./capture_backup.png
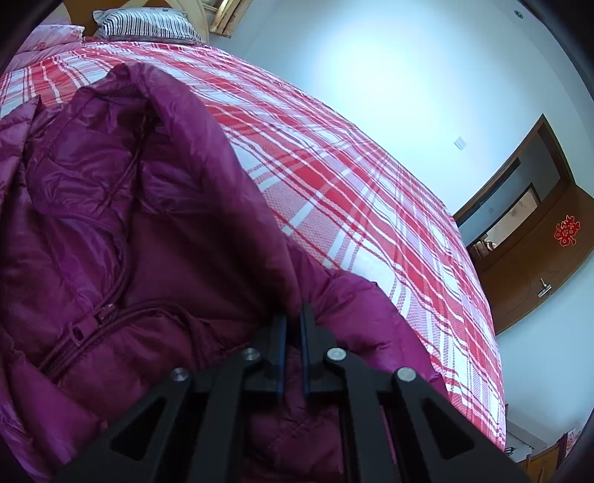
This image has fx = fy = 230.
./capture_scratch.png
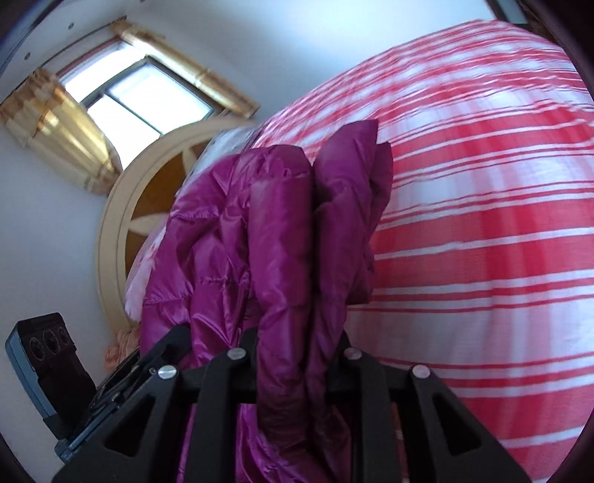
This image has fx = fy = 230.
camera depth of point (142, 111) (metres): 1.21
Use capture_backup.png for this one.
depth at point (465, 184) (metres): 1.40
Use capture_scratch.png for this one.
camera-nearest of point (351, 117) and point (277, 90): point (351, 117)
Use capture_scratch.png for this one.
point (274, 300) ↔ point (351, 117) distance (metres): 0.52
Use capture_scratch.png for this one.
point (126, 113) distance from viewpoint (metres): 1.13
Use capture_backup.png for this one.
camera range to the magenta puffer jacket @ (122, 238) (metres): 0.09
